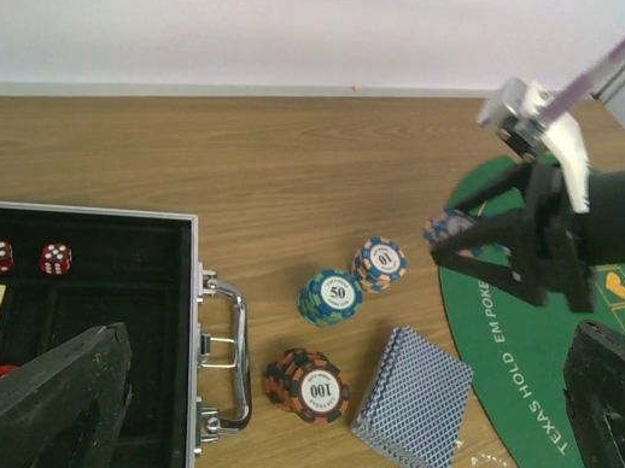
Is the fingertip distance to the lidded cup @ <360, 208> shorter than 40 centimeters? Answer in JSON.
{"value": null}

Point to the case. Answer in JSON.
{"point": [76, 287]}

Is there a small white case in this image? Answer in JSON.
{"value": false}

